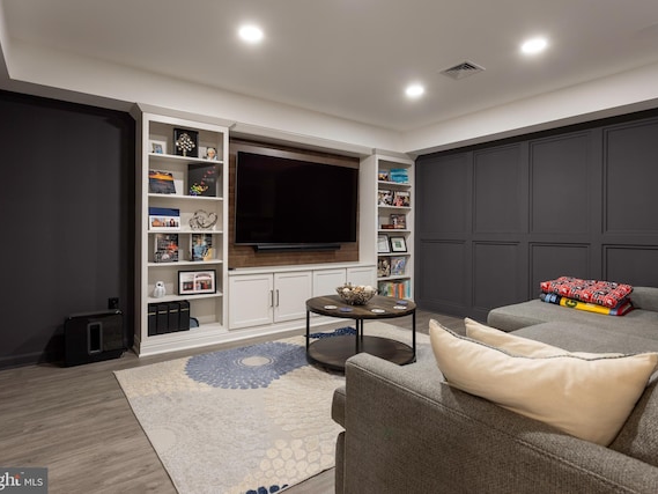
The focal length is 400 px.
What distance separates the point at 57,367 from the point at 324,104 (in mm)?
3564

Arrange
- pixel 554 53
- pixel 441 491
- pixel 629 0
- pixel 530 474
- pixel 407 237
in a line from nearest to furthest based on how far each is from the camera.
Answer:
pixel 530 474 → pixel 441 491 → pixel 629 0 → pixel 554 53 → pixel 407 237

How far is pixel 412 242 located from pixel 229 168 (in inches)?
110

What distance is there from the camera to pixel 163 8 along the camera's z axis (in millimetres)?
2580

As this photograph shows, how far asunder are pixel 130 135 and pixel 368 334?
3.05 metres

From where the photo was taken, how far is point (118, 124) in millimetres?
3772

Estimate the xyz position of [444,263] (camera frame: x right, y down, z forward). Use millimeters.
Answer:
(1574, 220, 5333)

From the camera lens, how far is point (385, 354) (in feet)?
10.5

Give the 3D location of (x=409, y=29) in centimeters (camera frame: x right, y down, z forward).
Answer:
(57, -154, 278)

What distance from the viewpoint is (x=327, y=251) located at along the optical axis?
17.2 ft

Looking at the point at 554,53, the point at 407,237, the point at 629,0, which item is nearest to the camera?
the point at 629,0

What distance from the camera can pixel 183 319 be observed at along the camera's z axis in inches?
151

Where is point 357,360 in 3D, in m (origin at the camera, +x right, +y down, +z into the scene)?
(0.10, 0.40, 1.41)

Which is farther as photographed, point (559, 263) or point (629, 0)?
point (559, 263)

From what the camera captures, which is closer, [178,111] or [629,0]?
[629,0]

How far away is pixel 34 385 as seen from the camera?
292 centimetres

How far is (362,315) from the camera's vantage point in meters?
2.93

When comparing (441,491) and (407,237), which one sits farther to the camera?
(407,237)

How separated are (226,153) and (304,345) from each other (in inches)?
81.2

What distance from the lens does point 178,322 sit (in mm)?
3815

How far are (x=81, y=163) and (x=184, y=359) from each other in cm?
198

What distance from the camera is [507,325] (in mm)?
3154

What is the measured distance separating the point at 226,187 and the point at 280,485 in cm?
293
